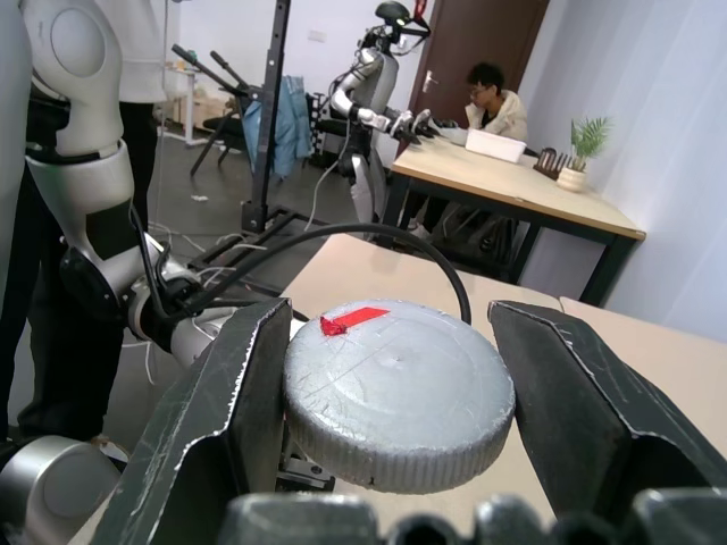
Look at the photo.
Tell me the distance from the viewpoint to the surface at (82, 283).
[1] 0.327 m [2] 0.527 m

[1]

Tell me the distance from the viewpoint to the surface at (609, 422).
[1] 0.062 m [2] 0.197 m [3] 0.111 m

[1]

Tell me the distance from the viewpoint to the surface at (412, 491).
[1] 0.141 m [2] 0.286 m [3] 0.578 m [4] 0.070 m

[4]

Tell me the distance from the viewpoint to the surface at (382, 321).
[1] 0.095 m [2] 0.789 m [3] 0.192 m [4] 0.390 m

[1]

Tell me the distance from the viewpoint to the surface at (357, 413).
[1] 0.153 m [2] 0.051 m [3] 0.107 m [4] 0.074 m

[4]

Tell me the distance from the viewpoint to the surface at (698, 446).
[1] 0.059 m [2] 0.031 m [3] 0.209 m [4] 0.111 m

[1]

